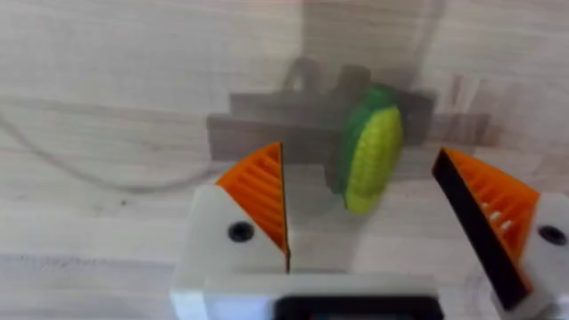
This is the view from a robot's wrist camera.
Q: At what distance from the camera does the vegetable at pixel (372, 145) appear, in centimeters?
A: about 17.9 cm
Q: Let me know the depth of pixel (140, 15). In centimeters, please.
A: about 16.7 cm
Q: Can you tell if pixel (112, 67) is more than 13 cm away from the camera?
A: yes
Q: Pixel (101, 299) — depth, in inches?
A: about 10.5 in
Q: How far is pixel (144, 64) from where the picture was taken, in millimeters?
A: about 180 mm
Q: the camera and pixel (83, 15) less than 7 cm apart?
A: no
